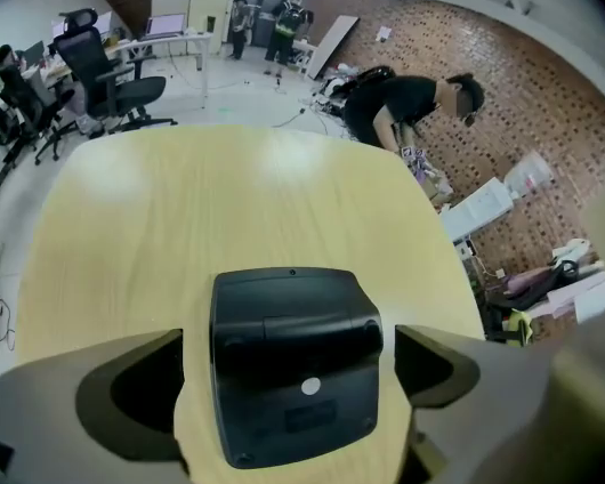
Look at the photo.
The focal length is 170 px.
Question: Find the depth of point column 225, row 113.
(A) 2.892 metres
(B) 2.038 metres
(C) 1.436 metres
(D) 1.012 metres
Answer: C

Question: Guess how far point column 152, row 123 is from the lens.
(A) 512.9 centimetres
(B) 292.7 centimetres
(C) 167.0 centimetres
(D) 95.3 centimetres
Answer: D

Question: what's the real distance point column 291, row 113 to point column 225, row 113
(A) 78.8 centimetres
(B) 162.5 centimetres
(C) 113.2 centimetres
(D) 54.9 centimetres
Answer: A

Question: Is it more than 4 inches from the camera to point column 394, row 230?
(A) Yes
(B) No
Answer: A

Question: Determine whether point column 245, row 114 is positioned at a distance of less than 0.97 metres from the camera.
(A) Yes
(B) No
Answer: B

